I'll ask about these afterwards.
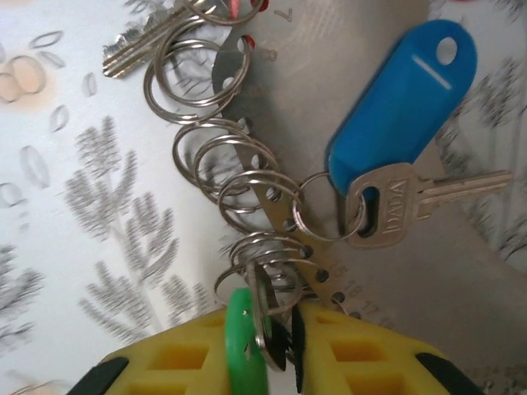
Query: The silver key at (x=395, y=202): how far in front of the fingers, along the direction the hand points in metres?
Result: 0.011 m.
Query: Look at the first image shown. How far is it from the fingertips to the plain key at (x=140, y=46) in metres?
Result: 0.081 m.
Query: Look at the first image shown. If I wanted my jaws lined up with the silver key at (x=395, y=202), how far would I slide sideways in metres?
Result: Right: 0.035 m.
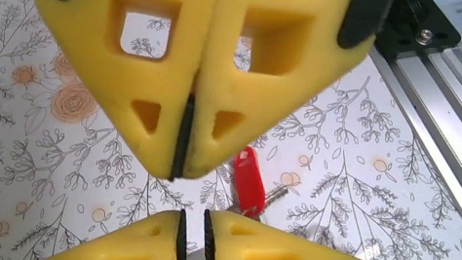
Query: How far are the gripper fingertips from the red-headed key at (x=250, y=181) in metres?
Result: 0.168 m.
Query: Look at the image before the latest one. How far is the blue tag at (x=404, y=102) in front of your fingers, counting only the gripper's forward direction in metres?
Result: 0.015 m.
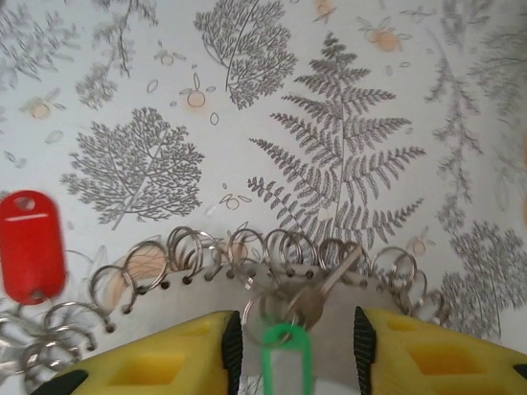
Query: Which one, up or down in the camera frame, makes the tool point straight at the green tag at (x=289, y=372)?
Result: Down.
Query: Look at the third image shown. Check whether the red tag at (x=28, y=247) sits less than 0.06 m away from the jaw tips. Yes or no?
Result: No.
